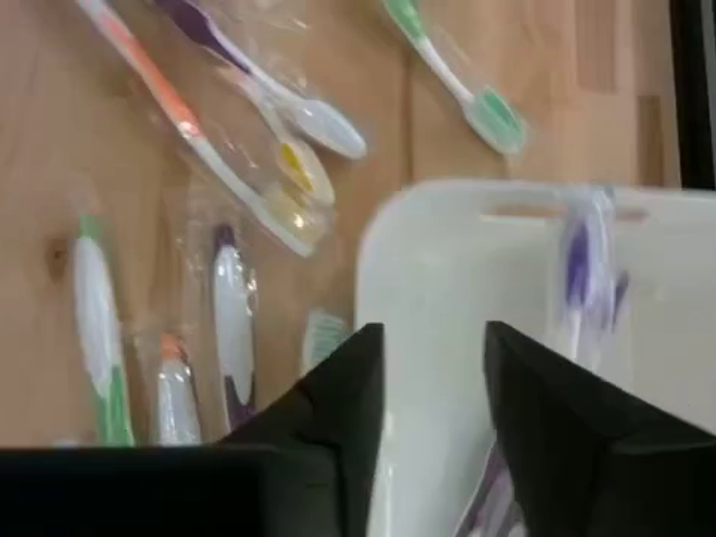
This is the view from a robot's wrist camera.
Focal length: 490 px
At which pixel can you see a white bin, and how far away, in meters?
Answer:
698,373, 0.17 meters
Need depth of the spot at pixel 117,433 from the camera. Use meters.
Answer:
approx. 0.18 meters
